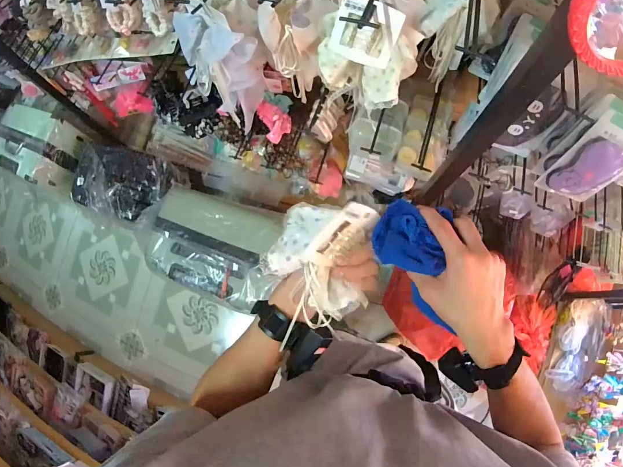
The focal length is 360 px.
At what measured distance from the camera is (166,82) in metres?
0.710

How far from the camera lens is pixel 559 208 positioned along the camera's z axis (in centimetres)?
62.5

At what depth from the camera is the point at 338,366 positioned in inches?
19.58

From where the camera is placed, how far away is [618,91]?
1.046 ft

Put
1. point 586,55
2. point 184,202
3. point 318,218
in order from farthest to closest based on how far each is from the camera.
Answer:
point 184,202, point 318,218, point 586,55

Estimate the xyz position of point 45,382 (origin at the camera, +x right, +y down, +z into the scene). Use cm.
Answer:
(-93.3, 54.4, 90.4)

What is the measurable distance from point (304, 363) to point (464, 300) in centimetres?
21.0

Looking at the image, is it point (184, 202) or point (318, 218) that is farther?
point (184, 202)

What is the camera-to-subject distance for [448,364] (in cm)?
39.0

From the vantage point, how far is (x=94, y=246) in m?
1.484

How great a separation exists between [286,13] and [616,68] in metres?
0.386

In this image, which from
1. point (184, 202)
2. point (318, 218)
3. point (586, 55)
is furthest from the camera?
point (184, 202)

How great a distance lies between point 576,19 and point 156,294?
1.591 m

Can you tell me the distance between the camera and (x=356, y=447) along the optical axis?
266 millimetres

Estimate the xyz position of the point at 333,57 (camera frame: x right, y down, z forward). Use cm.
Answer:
(2.7, -22.4, 41.2)

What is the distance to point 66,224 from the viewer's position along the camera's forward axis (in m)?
1.483

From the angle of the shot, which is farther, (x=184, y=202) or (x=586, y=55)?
(x=184, y=202)

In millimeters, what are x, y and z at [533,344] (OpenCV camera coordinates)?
(841, 446, 1126)

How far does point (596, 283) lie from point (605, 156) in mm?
945

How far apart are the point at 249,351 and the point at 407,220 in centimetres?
24.5

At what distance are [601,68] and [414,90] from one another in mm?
518

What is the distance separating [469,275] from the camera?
1.125 ft
